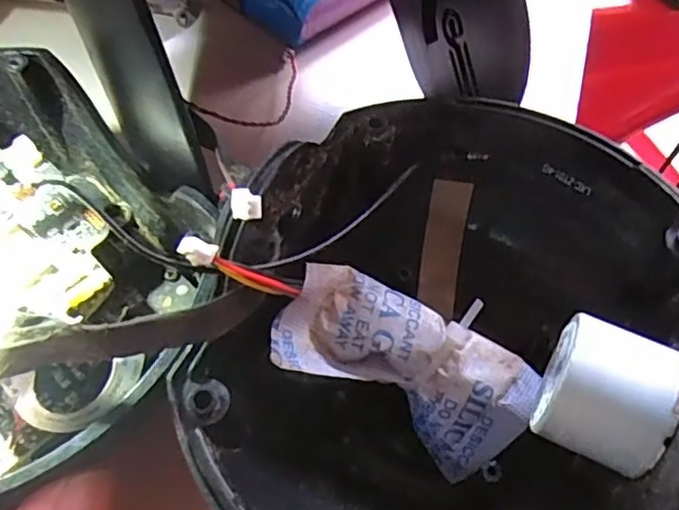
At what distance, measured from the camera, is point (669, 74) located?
34.2cm

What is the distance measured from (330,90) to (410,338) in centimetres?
12.3

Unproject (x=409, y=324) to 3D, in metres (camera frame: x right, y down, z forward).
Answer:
(0.015, 0.015, 0.133)

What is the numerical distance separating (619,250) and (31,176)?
141 mm

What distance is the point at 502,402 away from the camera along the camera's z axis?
0.134m

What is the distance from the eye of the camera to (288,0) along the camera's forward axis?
0.734 feet

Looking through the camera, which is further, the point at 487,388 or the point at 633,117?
the point at 633,117

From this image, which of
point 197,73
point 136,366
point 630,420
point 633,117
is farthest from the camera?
point 633,117

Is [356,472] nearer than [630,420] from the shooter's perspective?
No

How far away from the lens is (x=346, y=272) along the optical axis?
0.137 m

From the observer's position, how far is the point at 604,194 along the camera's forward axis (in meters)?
0.143

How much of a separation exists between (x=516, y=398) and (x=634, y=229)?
46 mm

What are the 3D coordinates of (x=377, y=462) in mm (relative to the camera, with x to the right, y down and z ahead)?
(9, 50, 151)

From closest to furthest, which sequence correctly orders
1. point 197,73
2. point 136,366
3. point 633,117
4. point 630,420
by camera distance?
point 630,420, point 136,366, point 197,73, point 633,117

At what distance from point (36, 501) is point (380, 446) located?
0.256ft

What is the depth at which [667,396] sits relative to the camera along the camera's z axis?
0.104 m

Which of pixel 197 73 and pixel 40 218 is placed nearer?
pixel 40 218

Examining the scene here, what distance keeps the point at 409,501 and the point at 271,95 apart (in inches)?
5.63

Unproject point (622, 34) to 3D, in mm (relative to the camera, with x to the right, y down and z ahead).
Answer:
(144, -112, 319)

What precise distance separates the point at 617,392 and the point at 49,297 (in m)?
0.114

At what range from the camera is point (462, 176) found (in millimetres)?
159

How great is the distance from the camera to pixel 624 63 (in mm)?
333

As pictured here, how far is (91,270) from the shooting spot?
13.9 cm
